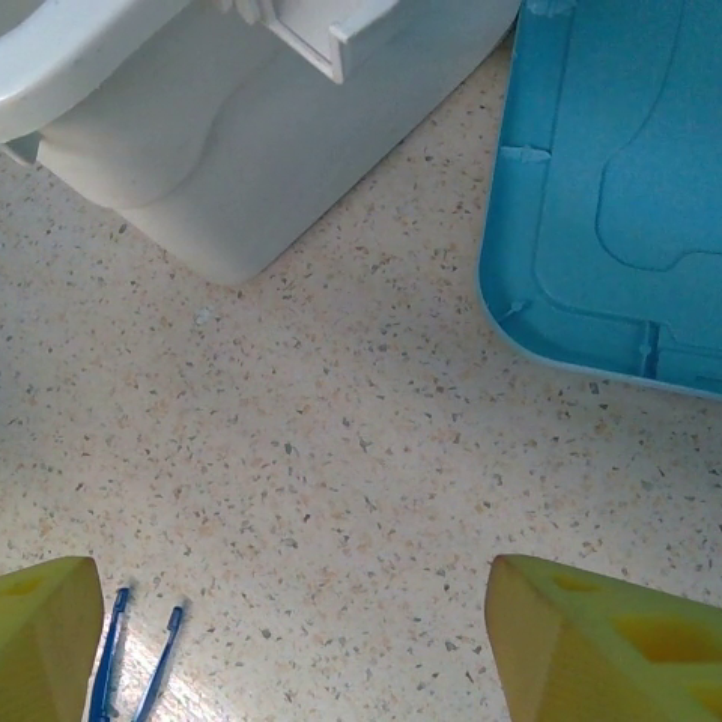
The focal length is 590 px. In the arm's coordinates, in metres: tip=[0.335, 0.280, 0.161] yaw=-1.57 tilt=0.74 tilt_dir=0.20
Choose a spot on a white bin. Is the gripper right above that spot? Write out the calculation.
White bin: at (182, 116)
Going straight down, the gripper lands at: (359, 548)
Error right in the picture: about -0.029 m
Error up in the picture: about 0.104 m
Picture right, in the arm's axes = (cos(yaw), sin(yaw)) = (cos(-1.57), sin(-1.57)) = (0.001, -1.000)
Picture up, in the arm's axes = (-sin(yaw), cos(yaw)) = (1.000, 0.001)
Move = error right * picture right + error up * picture up = -0.029 * (0.001, -1.000) + 0.104 * (1.000, 0.001) = (0.104, 0.029) m
Goal = tip + move = (0.335, 0.280) + (0.104, 0.029) = (0.439, 0.309) m
Distance to move = sqrt(0.104^2 + 0.029^2) = 0.108 m
Lined up (within 0.02 m)? 0.108 >= 0.02, so no
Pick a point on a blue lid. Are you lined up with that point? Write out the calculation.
Blue lid: at (620, 266)
Going straight down, the gripper lands at: (359, 548)
Error right in the picture: about 0.107 m
Error up in the picture: about 0.106 m
Picture right, in the arm's axes = (cos(yaw), sin(yaw)) = (cos(-1.57), sin(-1.57)) = (0.001, -1.000)
Picture up, in the arm's axes = (-sin(yaw), cos(yaw)) = (1.000, 0.001)
Move = error right * picture right + error up * picture up = 0.107 * (0.001, -1.000) + 0.106 * (1.000, 0.001) = (0.106, -0.107) m
Goal = tip + move = (0.335, 0.280) + (0.106, -0.107) = (0.441, 0.173) m
Distance to move = sqrt(0.106^2 + (-0.107)^2) = 0.151 m
Lined up (within 0.02 m)? 0.151 >= 0.02, so no
